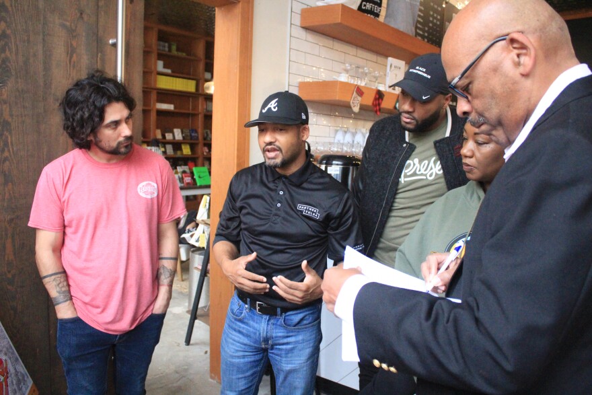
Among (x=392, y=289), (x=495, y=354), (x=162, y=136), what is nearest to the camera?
(x=495, y=354)

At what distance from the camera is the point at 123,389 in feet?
7.22

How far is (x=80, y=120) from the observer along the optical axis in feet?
6.19

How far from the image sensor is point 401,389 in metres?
1.91

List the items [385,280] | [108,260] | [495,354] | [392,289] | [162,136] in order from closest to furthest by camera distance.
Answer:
1. [495,354]
2. [392,289]
3. [385,280]
4. [108,260]
5. [162,136]

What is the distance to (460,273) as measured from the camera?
102 cm

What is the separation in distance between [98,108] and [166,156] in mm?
6732

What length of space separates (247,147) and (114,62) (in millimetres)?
1062

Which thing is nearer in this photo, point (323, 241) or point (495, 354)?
point (495, 354)

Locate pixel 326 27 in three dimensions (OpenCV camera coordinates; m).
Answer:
(0.25, -1.37, 3.56)

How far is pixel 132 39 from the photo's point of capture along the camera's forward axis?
7.98ft

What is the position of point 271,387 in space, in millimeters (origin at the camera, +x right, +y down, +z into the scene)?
(-147, 1135, 2635)

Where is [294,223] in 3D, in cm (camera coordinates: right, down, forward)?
(-1, 12, 205)

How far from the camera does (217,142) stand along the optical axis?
10.6ft

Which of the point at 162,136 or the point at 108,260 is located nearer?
the point at 108,260

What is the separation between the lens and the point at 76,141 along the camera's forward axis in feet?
6.34

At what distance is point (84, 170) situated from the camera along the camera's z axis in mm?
1953

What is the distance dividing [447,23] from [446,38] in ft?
17.7

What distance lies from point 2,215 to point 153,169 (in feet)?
2.31

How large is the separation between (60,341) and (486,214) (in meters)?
1.87

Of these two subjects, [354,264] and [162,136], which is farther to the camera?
[162,136]

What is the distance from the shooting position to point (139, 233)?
6.72ft

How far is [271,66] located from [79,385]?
237 cm
